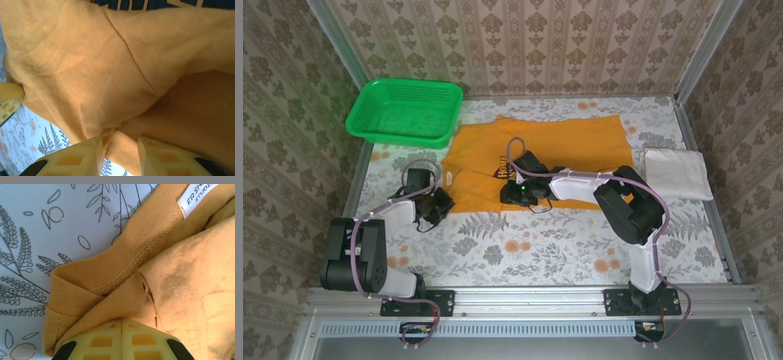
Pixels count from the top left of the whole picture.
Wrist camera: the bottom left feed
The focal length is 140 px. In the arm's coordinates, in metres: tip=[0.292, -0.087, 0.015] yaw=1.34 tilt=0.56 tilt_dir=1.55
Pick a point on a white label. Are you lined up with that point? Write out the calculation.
White label: at (194, 196)
Spot straight below the gripper: (121, 324)
Error right in the image ≈ 0.051 m
Error up in the image ≈ 0.078 m
Image right, in the arm's axes = (cos(yaw), sin(yaw)) = (cos(1.34), sin(1.34)) = (0.229, 0.973)
Image up, in the arm's axes = (-sin(yaw), cos(yaw)) = (-0.973, 0.229)
Move = error right × image right + error up × image up = 0.051 × (0.229, 0.973) + 0.078 × (-0.973, 0.229) = (-0.064, 0.067) m
New position = tip + move = (0.292, -0.087) + (-0.064, 0.067) = (0.228, -0.020) m
Length of the move = √((-0.064)² + 0.067²) = 0.093 m
Lined up (within 0.02 m)? 0.093 ≥ 0.02, so no
